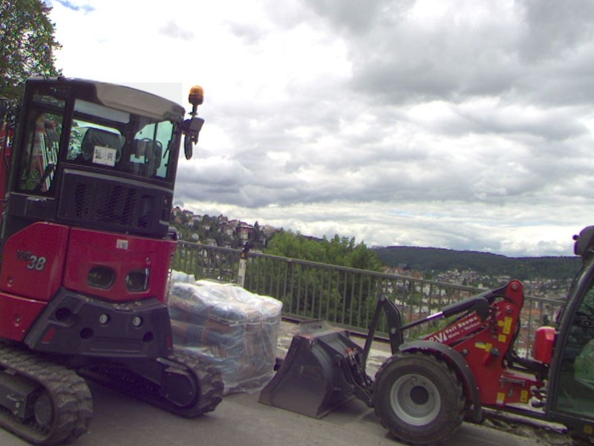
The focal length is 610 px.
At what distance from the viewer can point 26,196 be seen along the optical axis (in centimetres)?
436

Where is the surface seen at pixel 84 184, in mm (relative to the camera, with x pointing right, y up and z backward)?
(-1577, 275, -4320)

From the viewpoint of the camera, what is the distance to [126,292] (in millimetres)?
4398

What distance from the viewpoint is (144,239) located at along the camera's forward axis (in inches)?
176

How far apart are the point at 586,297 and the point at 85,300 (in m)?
3.86

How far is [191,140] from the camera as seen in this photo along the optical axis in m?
4.89

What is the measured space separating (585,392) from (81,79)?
184 inches

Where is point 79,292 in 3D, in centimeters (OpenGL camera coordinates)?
(-157, -48, -418)

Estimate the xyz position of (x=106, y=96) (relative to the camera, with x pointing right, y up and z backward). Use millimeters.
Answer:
(-1361, 866, -4182)

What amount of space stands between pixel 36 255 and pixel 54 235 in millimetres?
202

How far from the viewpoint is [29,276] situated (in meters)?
4.22

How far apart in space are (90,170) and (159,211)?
0.61 metres

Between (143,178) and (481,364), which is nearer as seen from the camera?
(143,178)

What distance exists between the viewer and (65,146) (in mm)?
4286

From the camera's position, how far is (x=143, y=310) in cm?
440

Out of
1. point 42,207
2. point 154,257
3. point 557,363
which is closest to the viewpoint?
point 42,207

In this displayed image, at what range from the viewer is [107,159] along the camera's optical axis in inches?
171

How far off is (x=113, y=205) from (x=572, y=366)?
392cm

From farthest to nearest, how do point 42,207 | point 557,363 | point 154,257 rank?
point 557,363 > point 154,257 > point 42,207

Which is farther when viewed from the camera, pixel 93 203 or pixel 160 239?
pixel 160 239

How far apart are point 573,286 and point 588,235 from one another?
1.00 metres

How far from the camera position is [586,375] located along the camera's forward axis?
16.8 ft

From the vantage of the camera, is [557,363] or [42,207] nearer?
[42,207]
